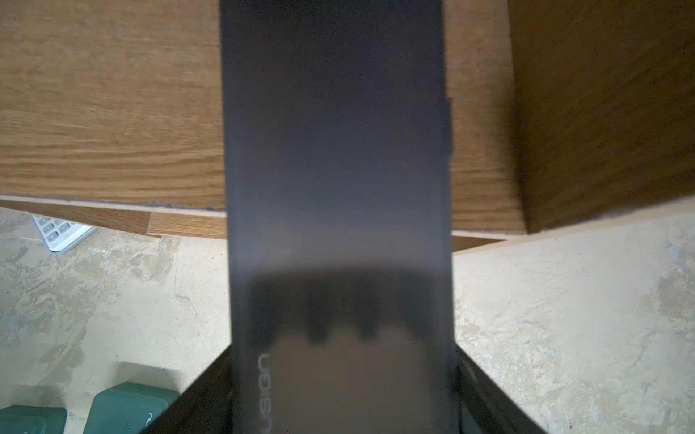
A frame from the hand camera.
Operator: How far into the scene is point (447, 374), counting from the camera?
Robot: The distance between the lens and point (447, 374) is 7.3 cm.
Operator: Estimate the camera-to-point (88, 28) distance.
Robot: Seen from the camera, point (88, 28) lies at a depth of 13.9 cm.
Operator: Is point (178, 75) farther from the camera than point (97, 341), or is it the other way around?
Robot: Looking at point (178, 75) and point (97, 341), the one further back is point (97, 341).
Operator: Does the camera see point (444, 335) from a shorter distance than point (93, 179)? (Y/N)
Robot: Y
